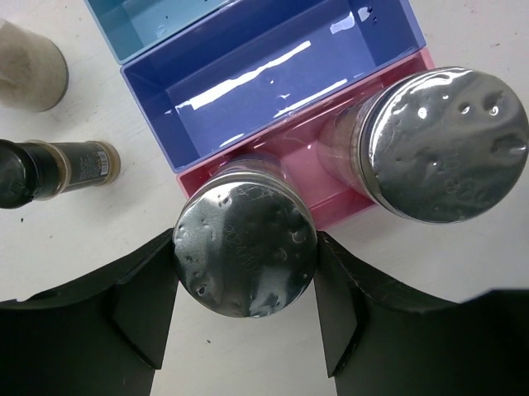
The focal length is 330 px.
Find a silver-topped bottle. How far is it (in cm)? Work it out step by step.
Pixel: (434, 148)
Edges: (395, 84), (468, 218)
Apparent span = √((468 - 395)² + (218 - 84)²) = 153 px
Physical span ≈ 5.6 cm
Distance = focal length · physical span / apparent span = 330 · 5.6 / 153 = 12.1 cm
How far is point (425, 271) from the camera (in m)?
0.28
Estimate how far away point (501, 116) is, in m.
0.11
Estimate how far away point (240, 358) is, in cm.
31.1
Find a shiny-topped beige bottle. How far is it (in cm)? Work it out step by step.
Pixel: (34, 68)
Edges: (34, 33), (34, 110)
Apparent span = 110 - 33 = 77 px
Physical span ≈ 5.9 cm
Distance = focal length · physical span / apparent span = 330 · 5.9 / 77 = 25.3 cm
